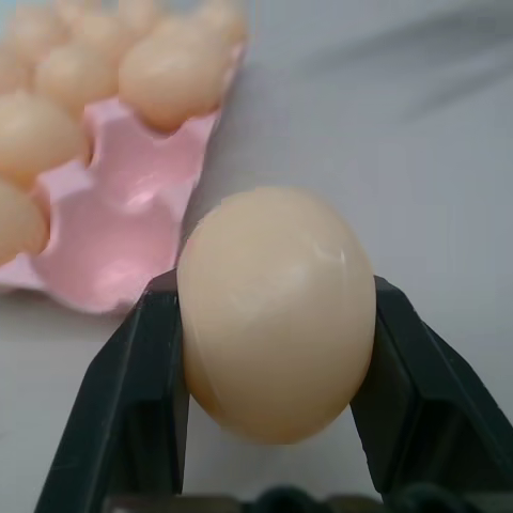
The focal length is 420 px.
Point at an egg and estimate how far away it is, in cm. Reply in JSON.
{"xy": [277, 285], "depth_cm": 6.9}
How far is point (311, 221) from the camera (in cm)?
7.6
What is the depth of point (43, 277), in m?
0.129
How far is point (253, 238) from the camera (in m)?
0.074
